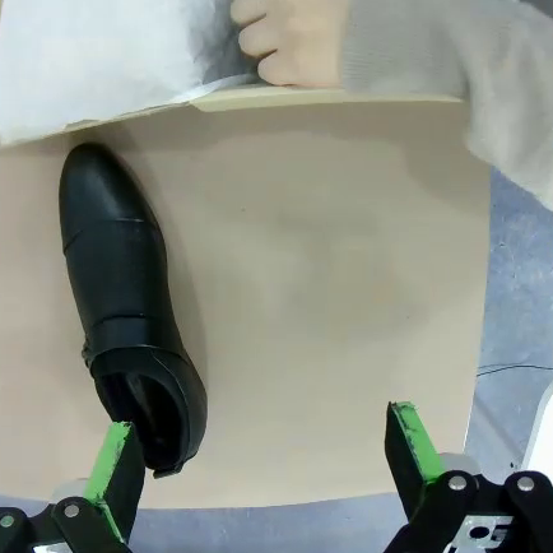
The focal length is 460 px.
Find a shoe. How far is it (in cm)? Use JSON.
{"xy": [143, 371], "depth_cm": 31.4}
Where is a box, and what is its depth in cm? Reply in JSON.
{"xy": [233, 97], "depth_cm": 24.5}
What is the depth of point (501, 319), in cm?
137.2
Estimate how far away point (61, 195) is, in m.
0.345
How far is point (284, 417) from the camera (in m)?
0.443
